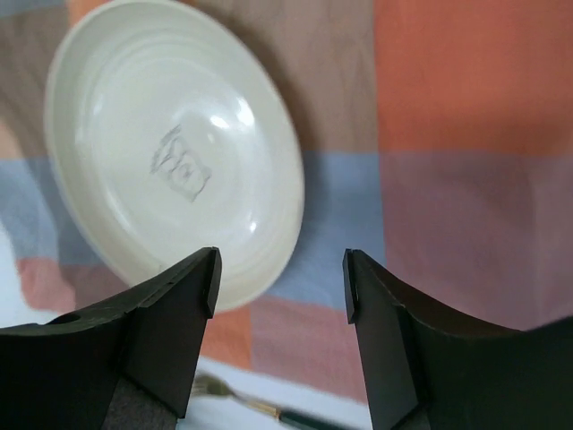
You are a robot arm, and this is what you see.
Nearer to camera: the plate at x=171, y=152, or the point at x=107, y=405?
the point at x=107, y=405
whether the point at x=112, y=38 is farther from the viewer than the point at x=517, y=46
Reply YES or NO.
YES
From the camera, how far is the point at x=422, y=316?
3.1 inches
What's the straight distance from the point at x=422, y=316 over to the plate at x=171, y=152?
7.8 inches
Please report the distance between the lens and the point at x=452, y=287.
7.3 inches
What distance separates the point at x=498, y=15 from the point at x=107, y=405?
7.0 inches
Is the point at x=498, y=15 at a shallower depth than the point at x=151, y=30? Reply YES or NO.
YES
